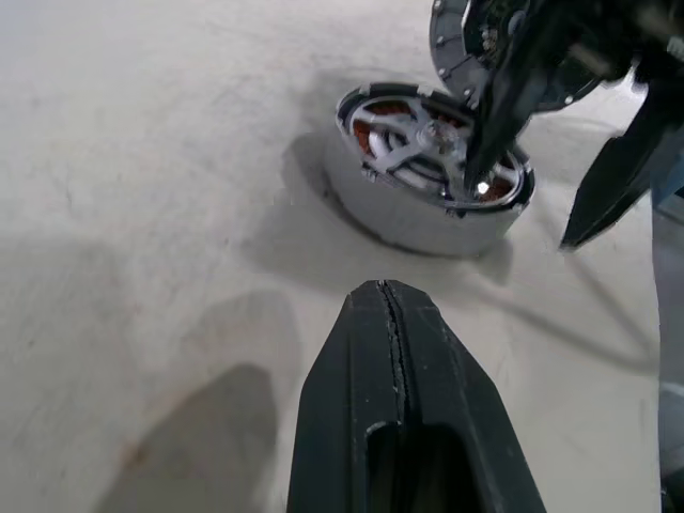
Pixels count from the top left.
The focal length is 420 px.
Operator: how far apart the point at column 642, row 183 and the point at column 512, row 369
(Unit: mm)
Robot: ~81 mm.
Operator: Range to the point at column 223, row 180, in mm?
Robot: ~167 mm.
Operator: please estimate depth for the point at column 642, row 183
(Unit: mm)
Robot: ~148 mm.
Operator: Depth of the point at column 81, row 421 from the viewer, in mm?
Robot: ~99 mm.
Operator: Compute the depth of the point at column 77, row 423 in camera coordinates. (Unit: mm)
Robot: ~98 mm.
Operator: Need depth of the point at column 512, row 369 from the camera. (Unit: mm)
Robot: ~143 mm.
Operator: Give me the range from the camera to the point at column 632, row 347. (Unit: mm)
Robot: ~167 mm.
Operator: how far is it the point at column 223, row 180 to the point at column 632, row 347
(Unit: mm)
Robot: ~175 mm.
